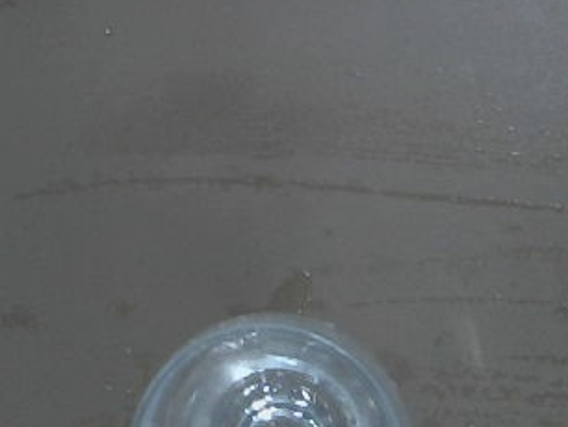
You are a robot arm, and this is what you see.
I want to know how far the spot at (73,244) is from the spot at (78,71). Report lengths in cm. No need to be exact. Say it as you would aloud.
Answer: Nine centimetres.
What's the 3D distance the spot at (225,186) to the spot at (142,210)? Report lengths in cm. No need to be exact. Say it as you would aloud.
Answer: Four centimetres.
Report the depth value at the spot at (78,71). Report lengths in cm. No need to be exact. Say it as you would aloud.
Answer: Forty-two centimetres.
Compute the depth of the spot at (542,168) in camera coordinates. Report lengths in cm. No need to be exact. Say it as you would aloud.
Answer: Forty centimetres.
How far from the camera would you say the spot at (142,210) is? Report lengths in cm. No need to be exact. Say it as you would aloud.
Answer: Forty-one centimetres.
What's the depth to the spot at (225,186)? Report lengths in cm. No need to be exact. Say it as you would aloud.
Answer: Forty-one centimetres.
